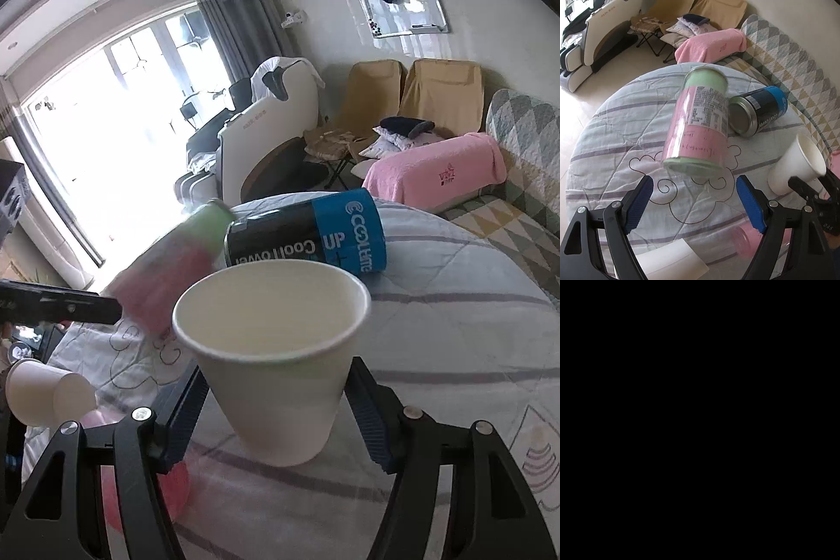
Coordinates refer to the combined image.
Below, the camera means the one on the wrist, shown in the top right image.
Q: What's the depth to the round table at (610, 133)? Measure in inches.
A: 6.4 inches
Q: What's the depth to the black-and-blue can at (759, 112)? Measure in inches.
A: 6.6 inches
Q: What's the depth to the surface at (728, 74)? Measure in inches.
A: 10.5 inches
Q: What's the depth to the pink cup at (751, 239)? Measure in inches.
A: 4.5 inches
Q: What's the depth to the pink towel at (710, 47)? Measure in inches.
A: 23.4 inches
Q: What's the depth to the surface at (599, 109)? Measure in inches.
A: 6.8 inches
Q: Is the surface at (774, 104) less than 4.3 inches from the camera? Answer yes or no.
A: No
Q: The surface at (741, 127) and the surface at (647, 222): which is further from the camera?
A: The surface at (741, 127)
